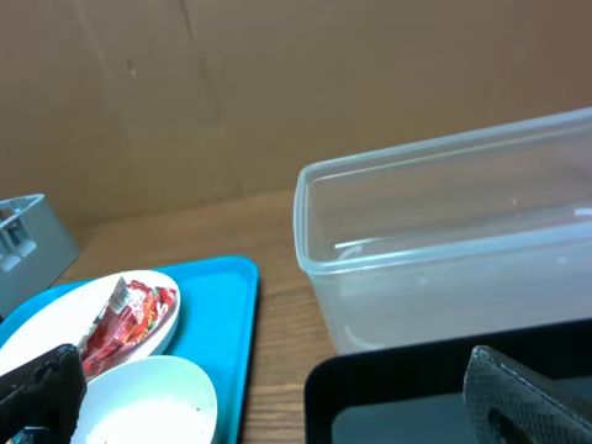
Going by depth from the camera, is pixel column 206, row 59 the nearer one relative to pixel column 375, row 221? no
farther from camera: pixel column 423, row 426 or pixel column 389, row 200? pixel column 389, row 200
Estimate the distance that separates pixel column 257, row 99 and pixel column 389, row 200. 25.6 centimeters
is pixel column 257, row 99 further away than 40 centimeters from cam yes
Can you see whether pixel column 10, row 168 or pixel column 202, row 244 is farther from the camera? pixel column 10, row 168
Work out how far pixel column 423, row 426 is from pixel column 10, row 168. 70.3 centimeters
